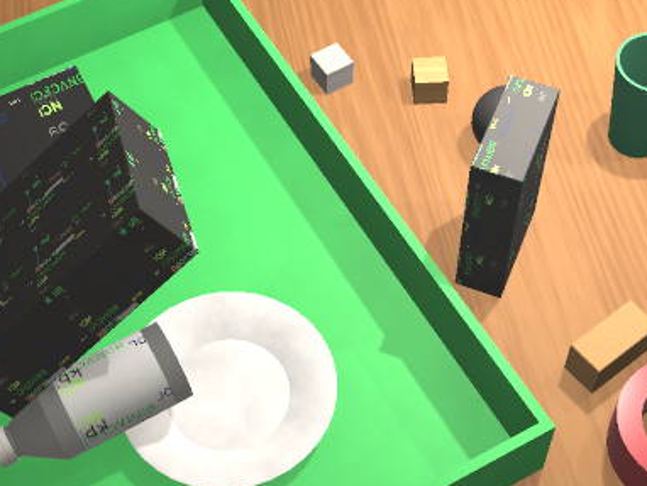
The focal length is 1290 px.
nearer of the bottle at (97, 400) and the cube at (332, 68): the bottle
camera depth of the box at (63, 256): 0.942 m
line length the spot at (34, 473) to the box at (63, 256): 0.203 m
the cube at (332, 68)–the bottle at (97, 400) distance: 0.423 m
